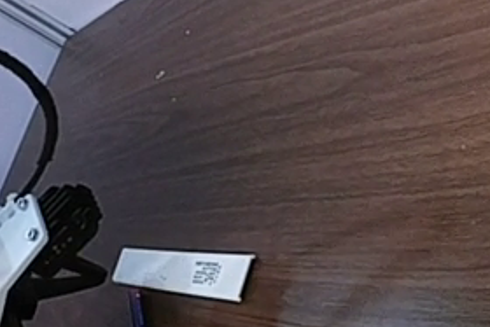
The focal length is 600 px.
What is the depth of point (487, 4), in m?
0.281
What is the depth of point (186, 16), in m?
0.588
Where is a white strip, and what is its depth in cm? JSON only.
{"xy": [202, 275], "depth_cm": 37.6}
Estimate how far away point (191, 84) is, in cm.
51.1
